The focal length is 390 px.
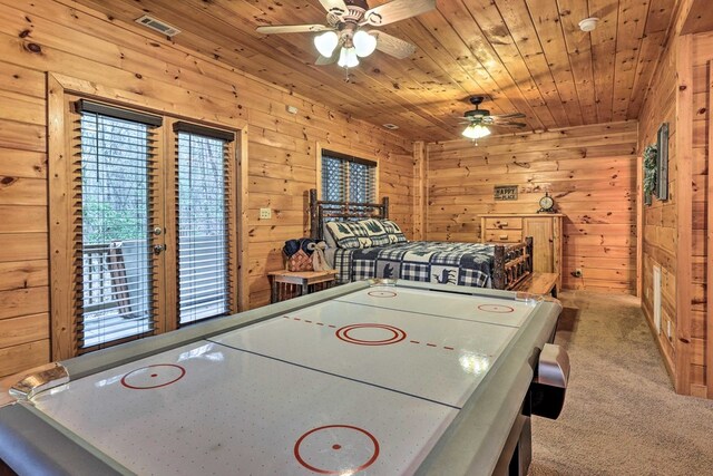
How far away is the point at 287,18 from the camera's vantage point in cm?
265

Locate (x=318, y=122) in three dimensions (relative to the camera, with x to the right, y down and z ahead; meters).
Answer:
(-0.44, -1.31, 4.47)

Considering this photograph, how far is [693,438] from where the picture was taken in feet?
6.44

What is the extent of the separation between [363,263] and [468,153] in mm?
3483

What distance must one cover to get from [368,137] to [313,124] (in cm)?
122

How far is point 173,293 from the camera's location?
9.76 feet

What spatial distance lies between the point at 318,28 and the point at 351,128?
2870 millimetres

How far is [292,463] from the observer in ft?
2.06

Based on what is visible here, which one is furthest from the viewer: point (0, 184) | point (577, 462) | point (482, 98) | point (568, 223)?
point (568, 223)

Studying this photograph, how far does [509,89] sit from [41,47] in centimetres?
387

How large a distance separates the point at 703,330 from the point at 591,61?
2.28 metres

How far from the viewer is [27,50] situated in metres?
2.23

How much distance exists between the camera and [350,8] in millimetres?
2064

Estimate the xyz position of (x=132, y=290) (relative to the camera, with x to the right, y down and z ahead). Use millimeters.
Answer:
(-1556, 363, 2732)

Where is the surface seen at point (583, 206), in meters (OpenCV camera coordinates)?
(3.25, -0.45, 5.65)

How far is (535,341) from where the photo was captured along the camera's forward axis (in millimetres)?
1146

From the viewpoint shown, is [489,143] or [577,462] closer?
[577,462]

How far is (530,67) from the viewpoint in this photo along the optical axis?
11.4 feet

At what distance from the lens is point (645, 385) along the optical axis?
2584 mm

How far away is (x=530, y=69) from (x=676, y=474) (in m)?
3.13

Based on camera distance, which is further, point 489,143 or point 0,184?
point 489,143

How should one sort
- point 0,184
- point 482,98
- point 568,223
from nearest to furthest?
point 0,184 < point 482,98 < point 568,223
